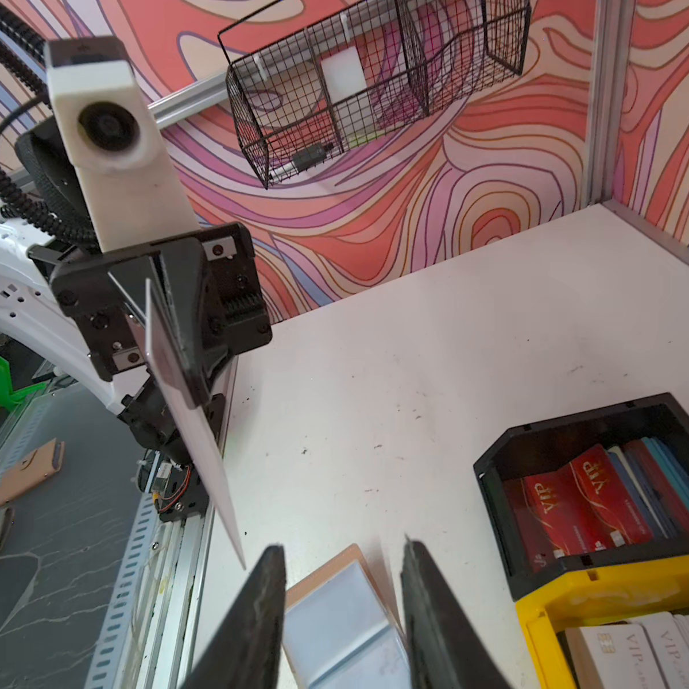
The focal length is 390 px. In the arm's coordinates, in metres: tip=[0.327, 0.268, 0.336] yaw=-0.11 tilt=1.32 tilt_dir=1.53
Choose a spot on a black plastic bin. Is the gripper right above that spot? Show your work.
Black plastic bin: pixel (590, 417)
Going straight down, the gripper lands: below the picture
Error right in the picture ≈ 0.168 m
Error up in the picture ≈ 0.193 m
Picture right, in the arm's axes = (cos(yaw), sin(yaw)) = (cos(-0.11), sin(-0.11)) = (0.994, -0.110)
Picture up, in the arm's axes = (-sin(yaw), cos(yaw)) = (0.110, 0.994)
Move = error right · picture right + error up · picture up = 0.168 · (0.994, -0.110) + 0.193 · (0.110, 0.994) = (0.188, 0.173) m
Target = tip + move = (0.327, 0.268) + (0.188, 0.173) = (0.515, 0.441) m
Distance to move = √(0.188² + 0.173²) = 0.255 m
Lined up (within 0.02 m)? 0.255 ≥ 0.02, so no
